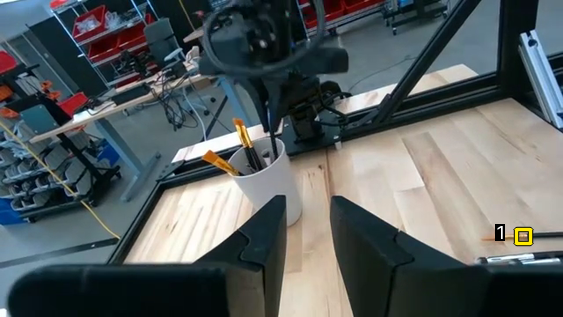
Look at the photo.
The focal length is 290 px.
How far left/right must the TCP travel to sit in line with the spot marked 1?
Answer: 9.7 in to the right
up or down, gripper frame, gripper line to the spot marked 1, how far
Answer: 4.9 in down
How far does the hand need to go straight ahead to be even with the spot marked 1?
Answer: 6.4 in
